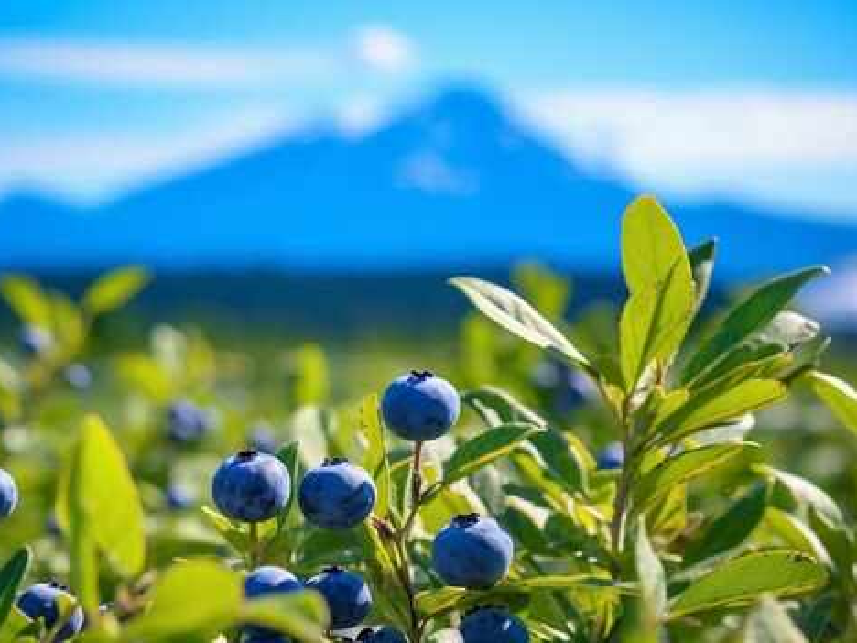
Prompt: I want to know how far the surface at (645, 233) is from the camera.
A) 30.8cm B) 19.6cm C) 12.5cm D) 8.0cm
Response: A) 30.8cm

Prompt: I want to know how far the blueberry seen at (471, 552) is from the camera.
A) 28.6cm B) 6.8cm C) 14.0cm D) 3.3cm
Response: A) 28.6cm

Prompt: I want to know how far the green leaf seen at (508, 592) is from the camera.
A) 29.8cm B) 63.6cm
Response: A) 29.8cm

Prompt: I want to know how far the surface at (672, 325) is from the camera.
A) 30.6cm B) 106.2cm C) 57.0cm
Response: A) 30.6cm

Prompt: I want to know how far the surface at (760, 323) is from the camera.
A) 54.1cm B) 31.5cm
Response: B) 31.5cm

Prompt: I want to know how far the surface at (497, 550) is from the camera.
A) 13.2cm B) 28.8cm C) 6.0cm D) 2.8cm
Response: B) 28.8cm

